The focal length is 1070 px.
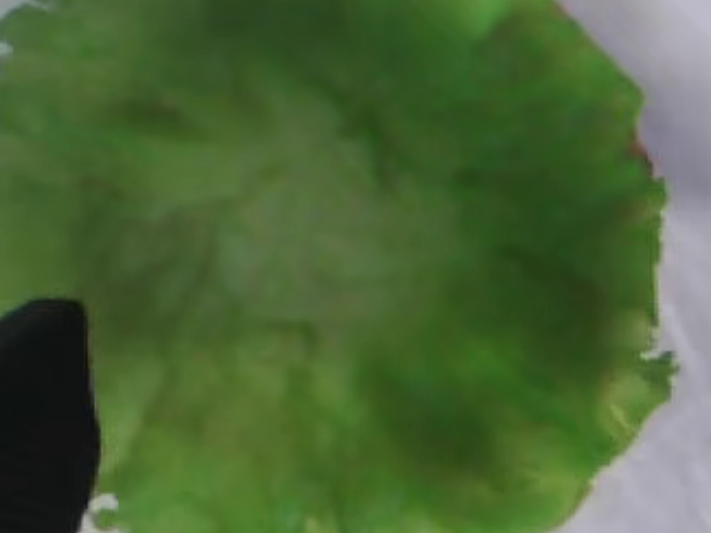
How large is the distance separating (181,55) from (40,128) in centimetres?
2.6

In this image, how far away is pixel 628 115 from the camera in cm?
15.3

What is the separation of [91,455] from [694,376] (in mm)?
102

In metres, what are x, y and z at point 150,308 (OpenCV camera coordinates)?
(-0.033, 0.006, 0.181)

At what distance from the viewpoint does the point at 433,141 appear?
161mm

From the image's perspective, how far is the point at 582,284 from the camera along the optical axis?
0.159 metres

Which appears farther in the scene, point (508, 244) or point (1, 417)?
point (508, 244)

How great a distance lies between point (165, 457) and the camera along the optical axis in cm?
18.6

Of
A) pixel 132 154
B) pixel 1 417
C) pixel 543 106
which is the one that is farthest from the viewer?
pixel 132 154

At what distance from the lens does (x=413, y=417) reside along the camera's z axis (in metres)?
0.173

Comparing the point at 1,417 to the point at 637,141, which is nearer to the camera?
the point at 1,417

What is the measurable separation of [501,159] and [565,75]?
16 mm

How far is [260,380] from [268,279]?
0.017 m

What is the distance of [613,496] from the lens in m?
0.187

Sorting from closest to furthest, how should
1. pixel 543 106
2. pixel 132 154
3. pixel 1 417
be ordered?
pixel 1 417, pixel 543 106, pixel 132 154

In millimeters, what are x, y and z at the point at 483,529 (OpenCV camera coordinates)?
(20, 41, 172)

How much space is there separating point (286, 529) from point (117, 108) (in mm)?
73

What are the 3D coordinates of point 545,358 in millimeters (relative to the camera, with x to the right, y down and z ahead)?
(29, 14, 164)

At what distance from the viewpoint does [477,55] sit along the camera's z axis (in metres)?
0.155

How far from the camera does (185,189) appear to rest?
174 mm

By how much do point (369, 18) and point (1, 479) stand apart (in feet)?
0.287

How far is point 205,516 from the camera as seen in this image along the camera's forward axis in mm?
185
